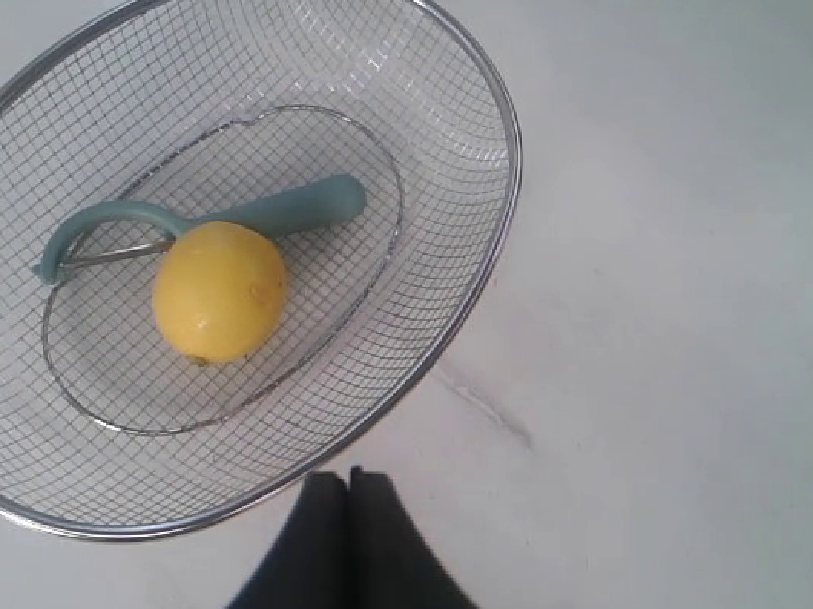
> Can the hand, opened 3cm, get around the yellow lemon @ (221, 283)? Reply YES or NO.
NO
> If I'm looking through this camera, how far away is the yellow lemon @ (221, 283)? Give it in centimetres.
31.6cm
